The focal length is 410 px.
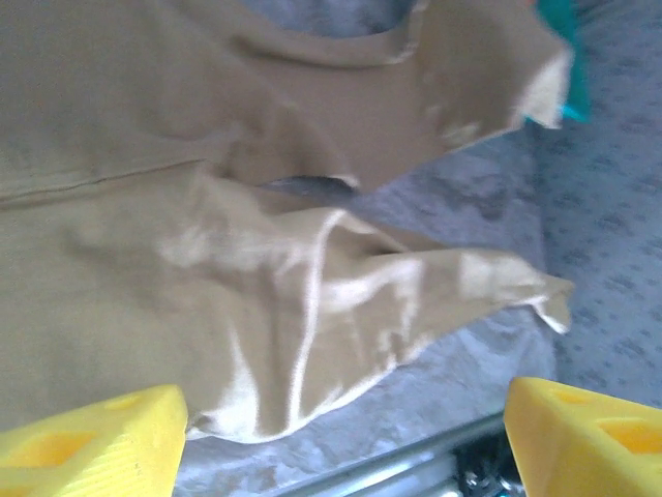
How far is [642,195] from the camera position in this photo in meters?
0.714

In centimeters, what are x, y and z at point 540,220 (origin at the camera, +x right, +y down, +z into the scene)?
(39.2, -5.6, 77.4)

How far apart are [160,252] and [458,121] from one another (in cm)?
41.5

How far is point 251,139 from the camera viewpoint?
14.16 inches

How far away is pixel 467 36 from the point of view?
19.17 inches

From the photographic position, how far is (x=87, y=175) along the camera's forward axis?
0.265m

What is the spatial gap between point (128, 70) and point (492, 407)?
0.579 metres

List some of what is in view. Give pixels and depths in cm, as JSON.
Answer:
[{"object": "rumpled cloth", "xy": [259, 310], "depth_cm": 30.6}]

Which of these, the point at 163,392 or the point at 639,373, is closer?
the point at 163,392

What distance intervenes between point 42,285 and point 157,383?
0.092 metres

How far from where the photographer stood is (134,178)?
0.870 ft

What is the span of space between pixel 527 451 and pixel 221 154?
29.7 cm

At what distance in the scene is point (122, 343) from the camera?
263 millimetres

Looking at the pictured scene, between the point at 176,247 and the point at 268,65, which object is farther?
the point at 268,65

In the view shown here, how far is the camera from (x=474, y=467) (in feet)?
1.642

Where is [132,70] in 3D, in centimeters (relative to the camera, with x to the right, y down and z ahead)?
(-15.1, -13.2, 29.8)

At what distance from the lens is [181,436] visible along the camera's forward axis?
0.303 ft

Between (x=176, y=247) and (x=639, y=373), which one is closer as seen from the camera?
(x=176, y=247)
